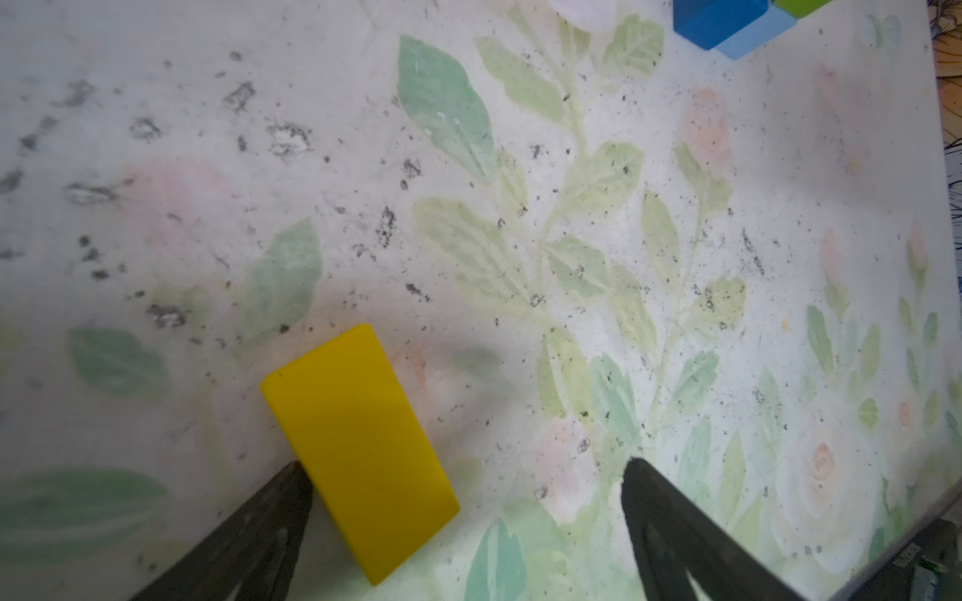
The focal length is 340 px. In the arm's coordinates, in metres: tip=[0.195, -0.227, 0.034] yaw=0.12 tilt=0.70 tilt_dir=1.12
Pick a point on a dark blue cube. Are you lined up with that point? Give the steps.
Dark blue cube: pixel (709, 21)
Spot straight below the gripper: (452, 470)
Error right in the image ≈ 0.144 m
Error up in the image ≈ 0.190 m
Image right, in the arm's axes = (cos(yaw), sin(yaw)) = (cos(0.12), sin(0.12)) = (0.993, 0.120)
Image up, in the arm's axes = (-sin(yaw), cos(yaw)) = (-0.120, 0.993)
Move = error right * image right + error up * image up = 0.144 * (0.993, 0.120) + 0.190 * (-0.120, 0.993) = (0.120, 0.206) m
Goal = tip + move = (0.195, -0.227) + (0.120, 0.206) = (0.315, -0.021) m
Distance to move = sqrt(0.120^2 + 0.206^2) = 0.238 m
Lined up (within 0.02 m)? 0.238 >= 0.02, so no
